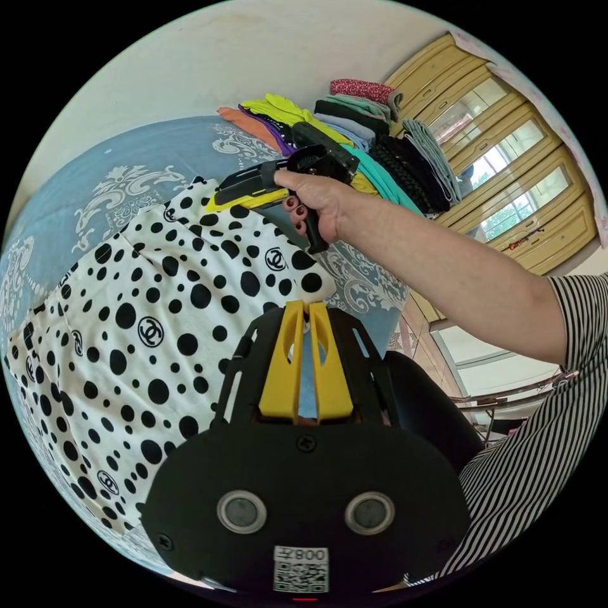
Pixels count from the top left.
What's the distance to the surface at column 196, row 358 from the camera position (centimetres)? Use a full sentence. The z-distance from the camera to the surface at column 196, row 358 is 22.4 centimetres.
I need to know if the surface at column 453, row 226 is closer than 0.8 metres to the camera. no
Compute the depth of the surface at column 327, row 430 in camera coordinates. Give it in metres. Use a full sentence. From the lens, the surface at column 327, row 430 is about 0.051 metres away.
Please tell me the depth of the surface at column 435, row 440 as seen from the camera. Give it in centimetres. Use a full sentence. The surface at column 435, row 440 appears at a camera distance of 26.7 centimetres.
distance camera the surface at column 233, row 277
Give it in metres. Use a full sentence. The distance between the lens and the surface at column 233, row 277 is 0.283 metres.
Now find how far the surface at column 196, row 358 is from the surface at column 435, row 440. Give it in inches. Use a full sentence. The surface at column 196, row 358 lies at a distance from the surface at column 435, row 440 of about 19.8 inches.
